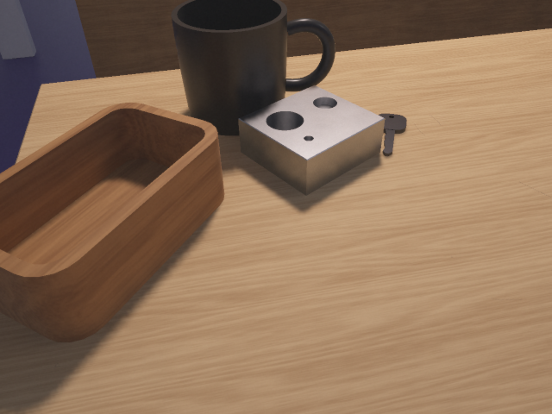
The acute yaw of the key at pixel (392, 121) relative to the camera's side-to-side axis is 76 degrees.
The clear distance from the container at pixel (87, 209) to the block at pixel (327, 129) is 34 mm.
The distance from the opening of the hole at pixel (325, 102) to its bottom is 6 mm.
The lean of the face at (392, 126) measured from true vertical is 88 degrees.
